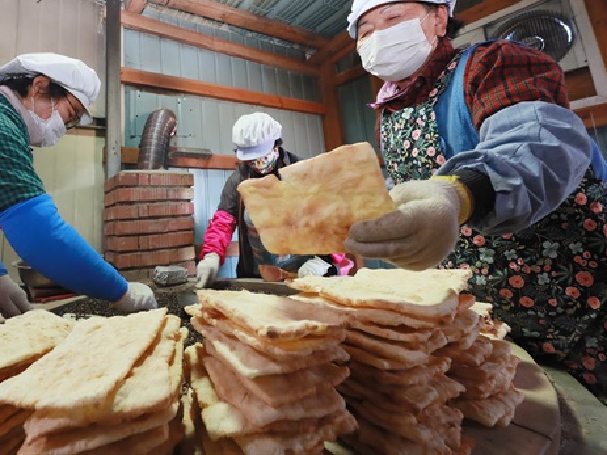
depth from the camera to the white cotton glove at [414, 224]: 0.552 m
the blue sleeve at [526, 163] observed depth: 0.608 m
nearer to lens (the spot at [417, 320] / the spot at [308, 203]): The spot at [417, 320]
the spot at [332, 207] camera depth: 0.599 m
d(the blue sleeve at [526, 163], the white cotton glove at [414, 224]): 0.229 m
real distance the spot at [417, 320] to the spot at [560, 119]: 0.440 m
